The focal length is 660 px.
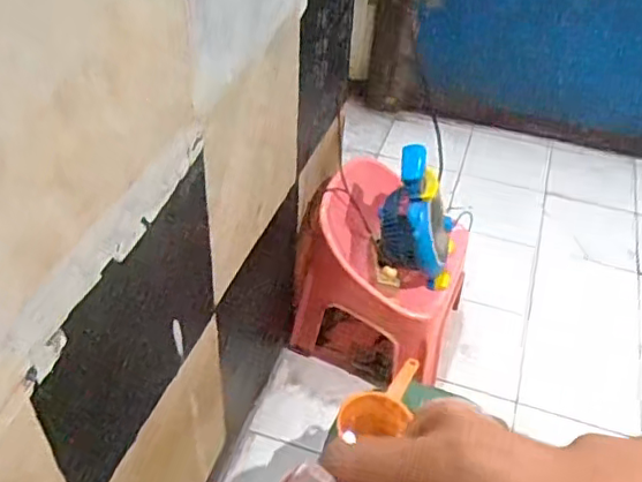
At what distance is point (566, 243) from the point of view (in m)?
2.03

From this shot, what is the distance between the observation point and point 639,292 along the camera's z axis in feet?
6.39

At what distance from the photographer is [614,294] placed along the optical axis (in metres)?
1.95

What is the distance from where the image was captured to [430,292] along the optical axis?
152.5 centimetres

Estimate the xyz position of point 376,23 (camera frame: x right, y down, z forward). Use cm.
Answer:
(16.5, -64.9, 197.2)

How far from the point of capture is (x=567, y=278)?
199.7 centimetres

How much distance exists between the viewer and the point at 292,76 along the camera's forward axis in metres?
1.11

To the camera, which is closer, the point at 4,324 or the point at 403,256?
the point at 4,324

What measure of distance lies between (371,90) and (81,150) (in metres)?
1.77

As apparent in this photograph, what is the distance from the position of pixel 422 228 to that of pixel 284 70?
52.5 cm

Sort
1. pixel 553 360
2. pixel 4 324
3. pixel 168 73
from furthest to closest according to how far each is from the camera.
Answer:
pixel 553 360
pixel 168 73
pixel 4 324

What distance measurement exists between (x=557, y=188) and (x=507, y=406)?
3.016 ft

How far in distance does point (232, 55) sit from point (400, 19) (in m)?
1.12

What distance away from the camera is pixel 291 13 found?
104.7 cm

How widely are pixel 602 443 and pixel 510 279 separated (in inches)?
66.31

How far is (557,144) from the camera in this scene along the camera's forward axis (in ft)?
8.06

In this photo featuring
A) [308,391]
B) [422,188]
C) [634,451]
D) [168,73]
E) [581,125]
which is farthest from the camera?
[581,125]

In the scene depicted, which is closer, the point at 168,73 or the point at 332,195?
the point at 168,73

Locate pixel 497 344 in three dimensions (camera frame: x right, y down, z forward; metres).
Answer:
(0.487, 0.285, 1.826)

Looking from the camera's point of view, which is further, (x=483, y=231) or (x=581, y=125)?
(x=581, y=125)

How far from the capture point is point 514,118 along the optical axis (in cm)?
248.0

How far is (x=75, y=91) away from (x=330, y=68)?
86.5cm

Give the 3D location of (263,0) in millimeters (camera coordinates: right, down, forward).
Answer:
(-83, -347, 954)
